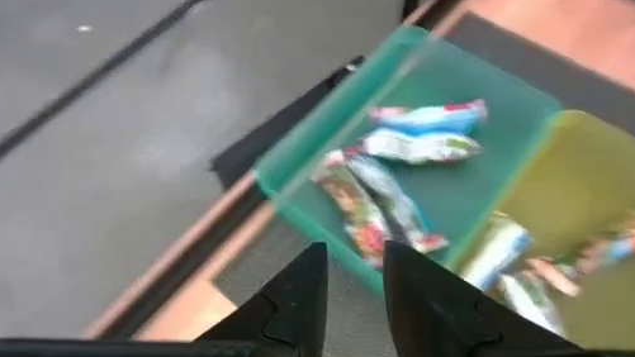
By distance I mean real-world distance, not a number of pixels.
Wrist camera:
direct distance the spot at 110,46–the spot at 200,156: 0.7 metres
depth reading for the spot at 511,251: 0.4 metres
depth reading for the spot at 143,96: 1.5 metres
